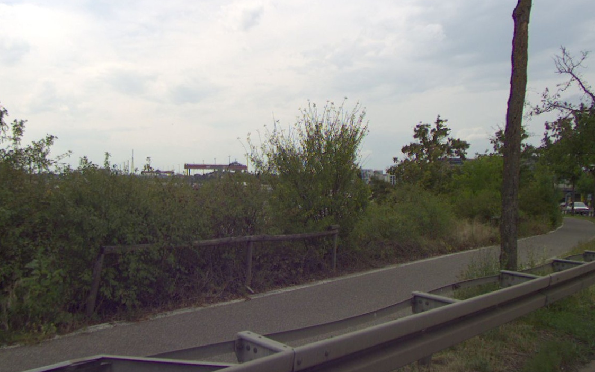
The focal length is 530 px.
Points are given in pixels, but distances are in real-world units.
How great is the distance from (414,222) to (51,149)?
9.03m

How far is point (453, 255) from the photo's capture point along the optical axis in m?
12.9

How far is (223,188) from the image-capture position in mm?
7181

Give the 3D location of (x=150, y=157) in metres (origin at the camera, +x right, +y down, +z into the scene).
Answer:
(-1.85, -0.35, 6.45)

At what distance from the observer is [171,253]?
6602 millimetres

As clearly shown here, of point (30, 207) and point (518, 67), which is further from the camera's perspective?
point (518, 67)

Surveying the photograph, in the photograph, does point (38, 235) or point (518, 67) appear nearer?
point (38, 235)

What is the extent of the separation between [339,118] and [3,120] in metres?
6.00

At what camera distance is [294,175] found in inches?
368

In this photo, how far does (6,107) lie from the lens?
21.4 ft

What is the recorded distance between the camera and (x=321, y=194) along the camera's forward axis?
9.40 meters

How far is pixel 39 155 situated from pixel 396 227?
796cm

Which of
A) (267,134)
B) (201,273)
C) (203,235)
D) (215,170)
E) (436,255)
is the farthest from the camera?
(436,255)

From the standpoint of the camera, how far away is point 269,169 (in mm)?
9349

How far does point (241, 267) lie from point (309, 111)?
3.31 metres

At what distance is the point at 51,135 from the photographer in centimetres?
649

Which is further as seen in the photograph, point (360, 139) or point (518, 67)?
point (360, 139)

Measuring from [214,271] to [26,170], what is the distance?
266 cm

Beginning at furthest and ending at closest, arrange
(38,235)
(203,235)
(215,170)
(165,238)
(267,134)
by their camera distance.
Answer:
(267,134) > (215,170) > (203,235) > (165,238) > (38,235)

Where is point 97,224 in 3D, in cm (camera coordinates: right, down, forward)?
(-201, 38, 508)

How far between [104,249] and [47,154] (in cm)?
225

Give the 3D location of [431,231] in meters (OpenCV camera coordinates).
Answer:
(3.51, 1.17, 14.79)

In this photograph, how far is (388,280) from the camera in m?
8.77
